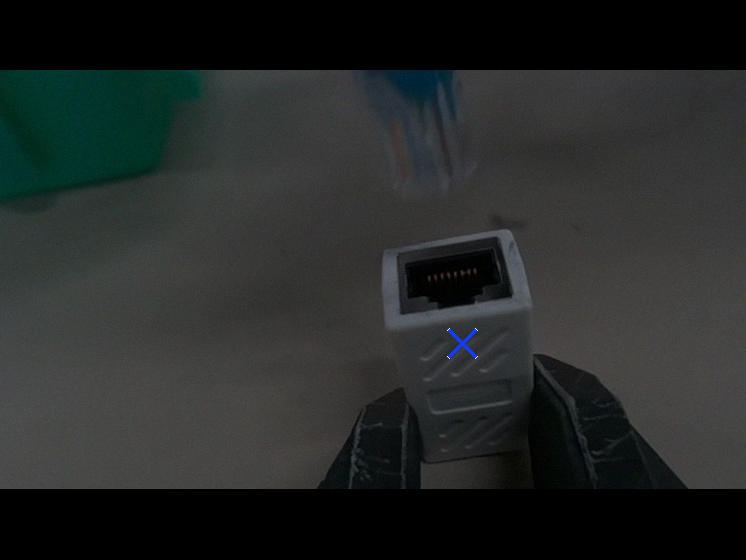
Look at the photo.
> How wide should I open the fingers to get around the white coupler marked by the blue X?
about 1.9 cm
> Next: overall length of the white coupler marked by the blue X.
about 3.6 cm
